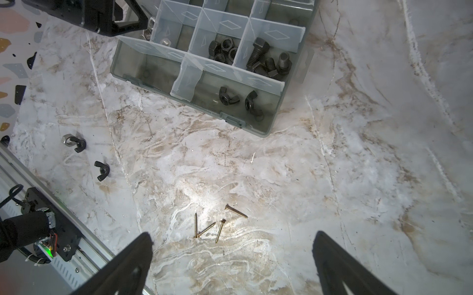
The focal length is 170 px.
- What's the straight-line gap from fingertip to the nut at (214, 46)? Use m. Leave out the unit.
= 0.266
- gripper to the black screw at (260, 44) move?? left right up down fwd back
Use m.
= right by 0.043, then up by 0.102, then forward by 0.218
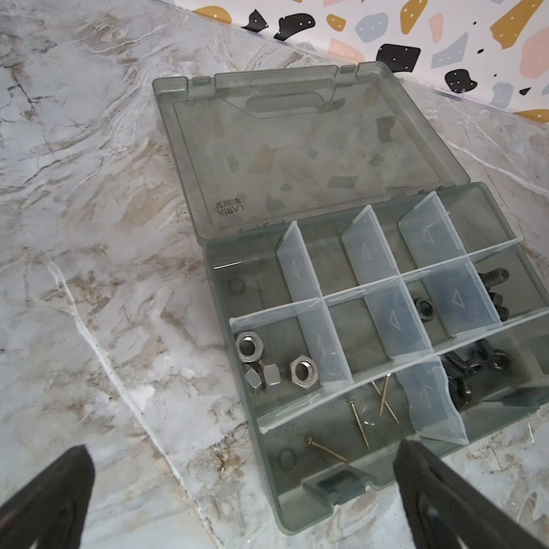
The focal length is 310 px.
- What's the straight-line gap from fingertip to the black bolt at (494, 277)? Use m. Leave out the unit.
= 0.330
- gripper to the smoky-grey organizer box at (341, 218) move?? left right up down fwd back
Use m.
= right by 0.091, then up by 0.015, then forward by 0.217
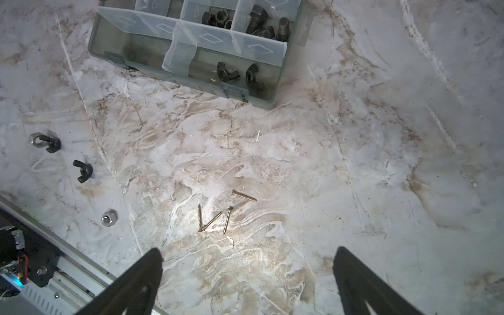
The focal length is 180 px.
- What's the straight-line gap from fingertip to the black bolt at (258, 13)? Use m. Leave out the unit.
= 0.280
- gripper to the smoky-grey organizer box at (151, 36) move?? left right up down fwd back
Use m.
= left by 0.162, then up by 0.122, then forward by 0.297
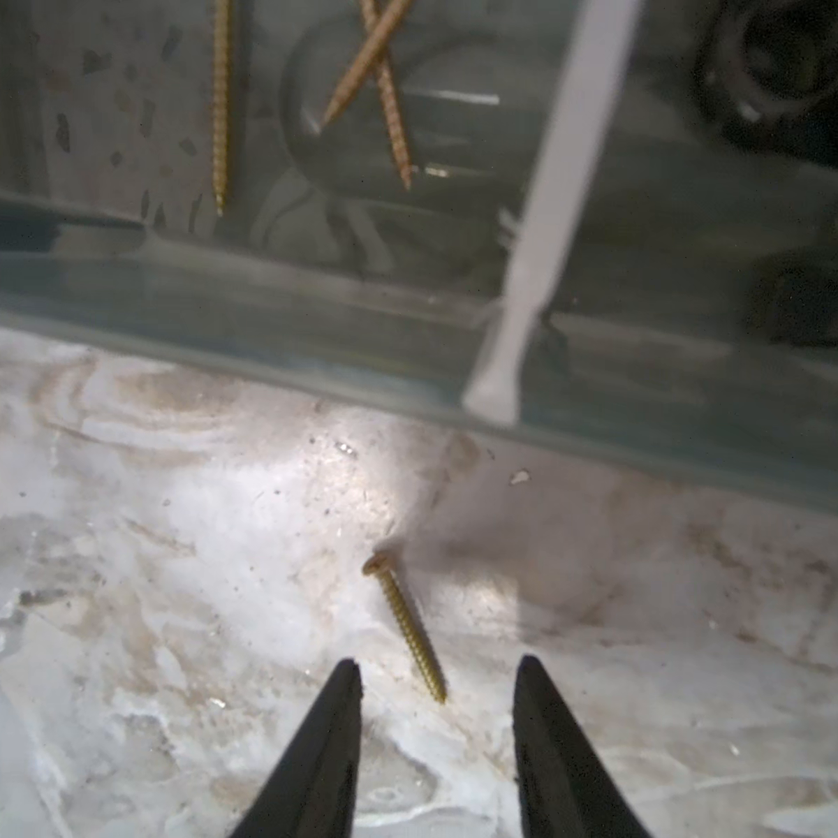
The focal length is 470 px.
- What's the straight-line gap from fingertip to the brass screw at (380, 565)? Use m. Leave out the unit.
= 0.025
